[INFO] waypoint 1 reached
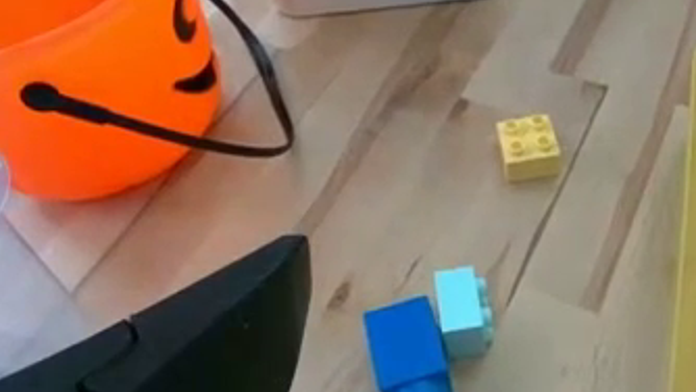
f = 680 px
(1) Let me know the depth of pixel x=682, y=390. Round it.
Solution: Somewhere near 30 centimetres.
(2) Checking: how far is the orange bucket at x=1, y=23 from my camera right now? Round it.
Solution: Roughly 47 centimetres.
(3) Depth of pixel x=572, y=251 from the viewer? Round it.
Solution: Pixel x=572, y=251 sits about 35 centimetres away.
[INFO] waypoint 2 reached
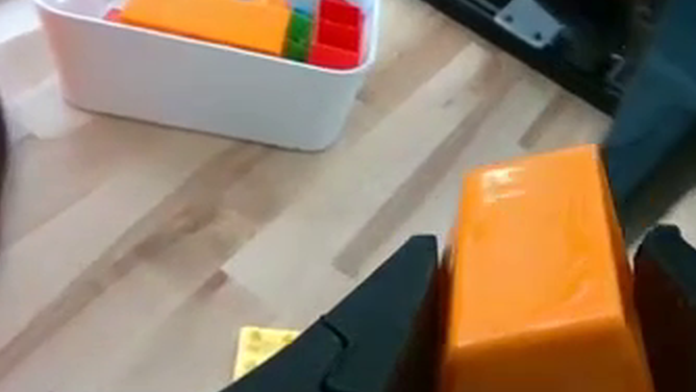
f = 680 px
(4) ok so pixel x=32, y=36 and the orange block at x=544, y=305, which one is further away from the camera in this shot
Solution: Pixel x=32, y=36 is the more distant one.
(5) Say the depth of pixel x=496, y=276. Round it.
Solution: I'd say 8 centimetres.
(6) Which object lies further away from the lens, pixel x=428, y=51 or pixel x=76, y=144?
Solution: Pixel x=428, y=51 is more distant.
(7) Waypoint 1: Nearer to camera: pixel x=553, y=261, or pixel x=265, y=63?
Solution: Pretty sure it's pixel x=553, y=261.
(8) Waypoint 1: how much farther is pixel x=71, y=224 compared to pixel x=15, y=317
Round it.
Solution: The gap is 14 centimetres.
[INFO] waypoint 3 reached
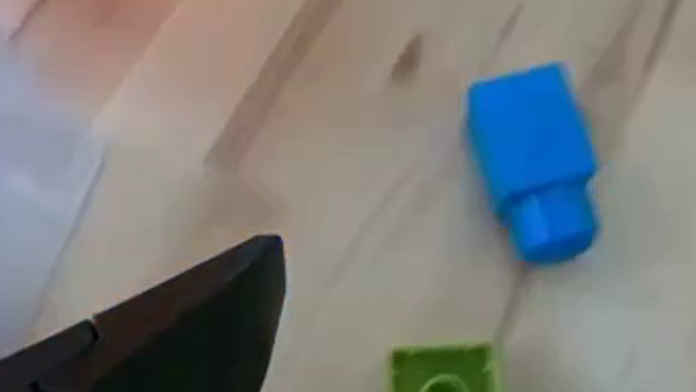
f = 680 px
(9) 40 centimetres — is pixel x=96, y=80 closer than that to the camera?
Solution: yes
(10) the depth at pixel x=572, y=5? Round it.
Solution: It's 25 centimetres away.
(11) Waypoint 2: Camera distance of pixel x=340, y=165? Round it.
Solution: 48 centimetres.
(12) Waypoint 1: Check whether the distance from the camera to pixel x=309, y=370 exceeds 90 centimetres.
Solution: no
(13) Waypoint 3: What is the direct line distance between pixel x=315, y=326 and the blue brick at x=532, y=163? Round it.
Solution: Roughly 9 centimetres in a straight line.
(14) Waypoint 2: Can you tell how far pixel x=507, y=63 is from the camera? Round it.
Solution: 59 centimetres.
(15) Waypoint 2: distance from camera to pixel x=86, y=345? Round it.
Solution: Close to 37 centimetres.
